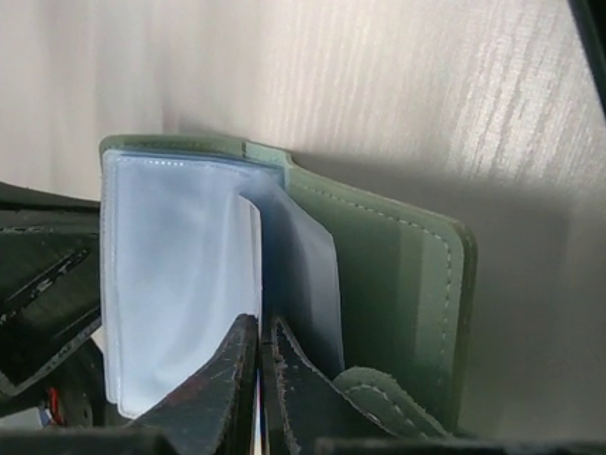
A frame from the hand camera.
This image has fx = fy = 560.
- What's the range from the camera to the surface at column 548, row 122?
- Approx. 100 mm
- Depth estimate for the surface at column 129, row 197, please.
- Approx. 181 mm
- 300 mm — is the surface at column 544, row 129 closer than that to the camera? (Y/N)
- Y
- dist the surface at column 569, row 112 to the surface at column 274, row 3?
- Approx. 87 mm
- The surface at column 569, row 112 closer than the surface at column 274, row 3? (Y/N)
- Y
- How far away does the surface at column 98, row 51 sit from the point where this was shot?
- Approx. 251 mm
